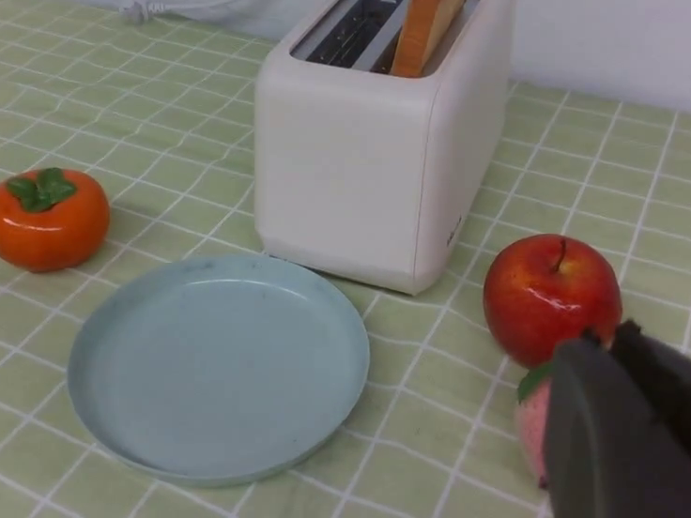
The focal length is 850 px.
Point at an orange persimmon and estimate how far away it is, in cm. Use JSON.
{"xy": [43, 216], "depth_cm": 60.9}
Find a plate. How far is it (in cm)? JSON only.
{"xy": [219, 361], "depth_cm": 55.3}
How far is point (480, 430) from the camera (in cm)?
50.3
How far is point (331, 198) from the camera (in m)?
0.552
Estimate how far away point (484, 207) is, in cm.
68.5
